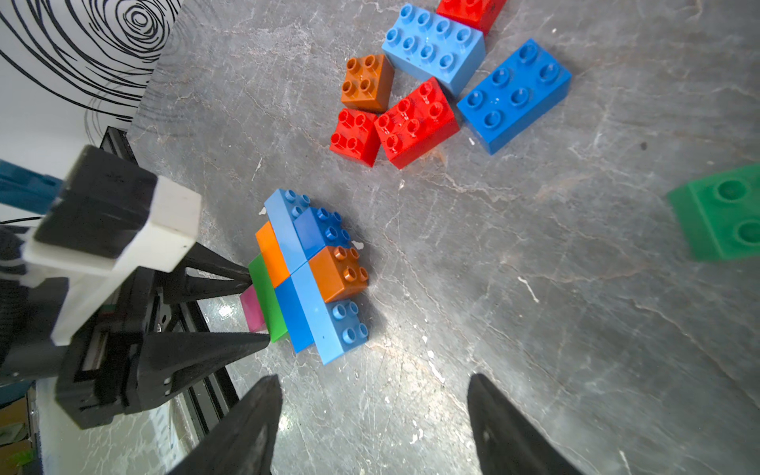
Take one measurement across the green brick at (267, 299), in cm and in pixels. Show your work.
Actual size ≈ 6.4 cm
Opposite edges: (254, 258), (280, 338)
Size in pixels = √((280 - 254)² + (338 - 258)²) = 84 px
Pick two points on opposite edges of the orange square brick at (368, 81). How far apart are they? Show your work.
Actual size ≈ 3.6 cm
Opposite edges: (345, 77), (391, 86)
Size in pixels = √((391 - 345)² + (86 - 77)²) = 47 px
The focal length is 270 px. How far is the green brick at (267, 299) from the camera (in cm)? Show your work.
Depth = focal length · actual size / size in pixels = 270 · 6.4 / 84 = 20.6 cm
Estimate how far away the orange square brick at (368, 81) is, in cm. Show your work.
Depth = focal length · actual size / size in pixels = 270 · 3.6 / 47 = 20.7 cm
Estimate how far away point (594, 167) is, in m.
0.141
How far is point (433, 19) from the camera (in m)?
0.173
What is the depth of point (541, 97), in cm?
13.9
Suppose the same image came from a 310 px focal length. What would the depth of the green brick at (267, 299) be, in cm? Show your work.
Depth = focal length · actual size / size in pixels = 310 · 6.4 / 84 = 23.6 cm
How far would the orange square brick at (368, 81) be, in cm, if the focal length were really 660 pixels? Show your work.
Depth = focal length · actual size / size in pixels = 660 · 3.6 / 47 = 50.6 cm
